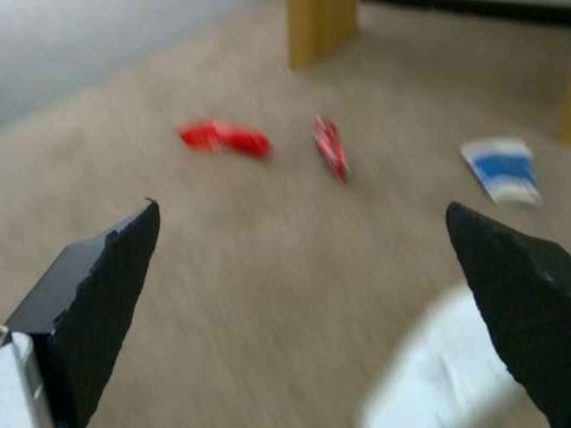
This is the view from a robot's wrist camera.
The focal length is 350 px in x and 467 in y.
Of the point at (x=205, y=184) and the point at (x=350, y=400), the one nearer the lens is the point at (x=350, y=400).
Of the point at (x=500, y=143) and the point at (x=163, y=370), the one nearer the lens is the point at (x=163, y=370).
Of the point at (x=248, y=228) and the point at (x=443, y=77), the one nearer the lens is the point at (x=248, y=228).
The point at (x=500, y=143) and the point at (x=205, y=184) are 58 centimeters apart.
In this image, the depth of the point at (x=569, y=211) is roughly 58 centimeters.
The point at (x=248, y=228) and the point at (x=443, y=77) sit about 67 centimeters from each other.
